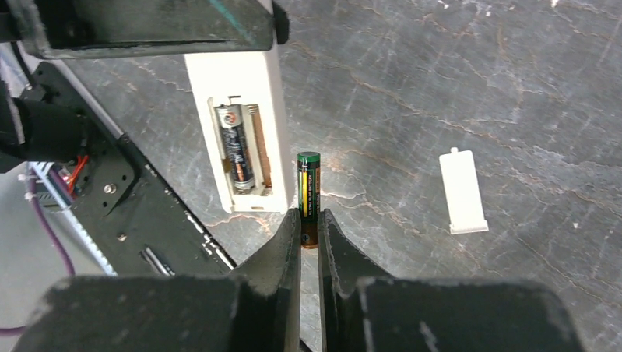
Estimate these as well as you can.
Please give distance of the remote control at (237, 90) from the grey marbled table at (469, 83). 0.192 metres.
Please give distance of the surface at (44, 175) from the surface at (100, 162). 0.104 metres.
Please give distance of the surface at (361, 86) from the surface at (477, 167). 0.113 metres.
